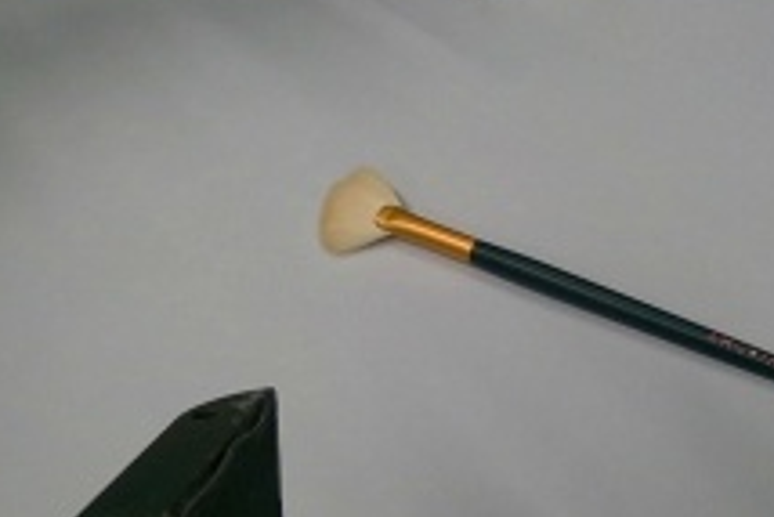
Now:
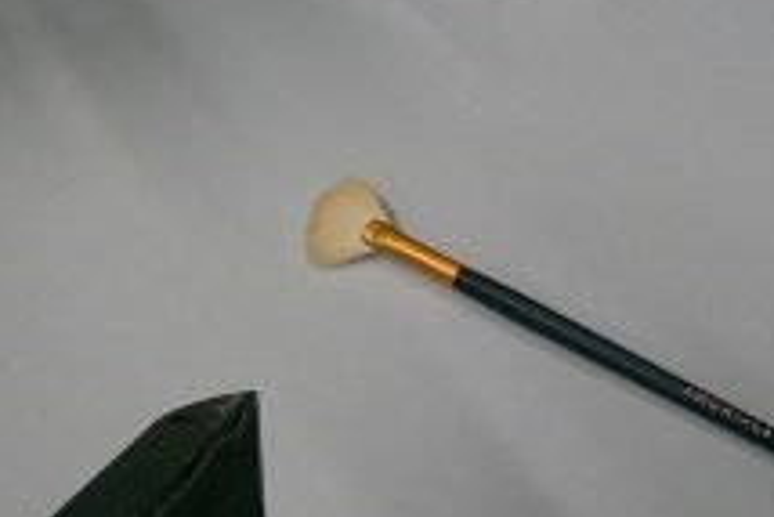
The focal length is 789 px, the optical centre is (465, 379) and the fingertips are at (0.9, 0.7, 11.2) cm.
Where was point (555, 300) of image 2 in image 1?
[572, 265]
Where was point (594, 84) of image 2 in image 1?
[592, 78]
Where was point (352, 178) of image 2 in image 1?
[363, 168]
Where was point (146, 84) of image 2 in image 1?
[154, 97]
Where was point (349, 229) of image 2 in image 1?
[362, 216]
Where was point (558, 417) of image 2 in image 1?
[583, 375]
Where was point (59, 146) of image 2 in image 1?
[70, 157]
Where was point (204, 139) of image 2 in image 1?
[213, 144]
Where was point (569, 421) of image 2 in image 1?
[595, 377]
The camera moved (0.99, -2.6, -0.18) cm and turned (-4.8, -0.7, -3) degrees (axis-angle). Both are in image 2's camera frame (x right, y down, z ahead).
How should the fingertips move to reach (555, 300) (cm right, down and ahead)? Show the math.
Same point in image 1: (572, 265)
Lens distortion: small
Without the rotation = (572, 265) rotated by (4.8, 0.7, 3) degrees = (591, 202)
Shift in y = 202 - 300 = -98 px
Pixels from centre = 202 - 379 = -177 px
Depth = (focal length × move down - pixels from centre × move ahead) / shift = (789 × (-2.6) - (-177) × (-0.18)) / (-98) = (-2051.4 - 31.86) / (-98) = -2083.26 / (-98) = 21.3 cm
Right of the camera = (x - centre x) × depth / focal length = (555 - 465) × 21.3 / 789 = 2.4 cm
Down from the camera = (y - centre y) × depth / focal length = (300 - 379) × 21.3 / 789 = -2.1 cm
From the fingertips = (right, down, depth) - fingertips = (2.4, -2.1, 21.3) - (0.9, 0.7, 11.2) = (1.5, -2.8, 10.1) cm
If I closed now, would that point be between the fingertips? no
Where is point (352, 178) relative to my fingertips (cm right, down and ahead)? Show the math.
Same point in image 1: (363, 168)
Lens distortion: small
Without the rotation = (363, 168) rotated by (4.8, 0.7, 3) degrees = (383, 91)
Shift in y = 91 - 178 = -87 px
Pixels from centre = 91 - 379 = -288 px
Depth = (focal length × move down - pixels from centre × move ahead) / shift = (789 × (-2.6) - (-288) × (-0.18)) / (-87) = (-2051.4 - 51.84) / (-87) = -2103.24 / (-87) = 24.2 cm
Right of the camera = (x - centre x) × depth / focal length = (352 - 465) × 24.2 / 789 = -3.5 cm
Down from the camera = (y - centre y) × depth / focal length = (178 - 379) × 24.2 / 789 = -6.2 cm
From the fingertips = (right, down, depth) - fingertips = (-3.5, -6.2, 24.2) - (0.9, 0.7, 11.2) = (-4.4, -6.9, 13.0) cm
If I closed now, would that point be between the fingertips? no
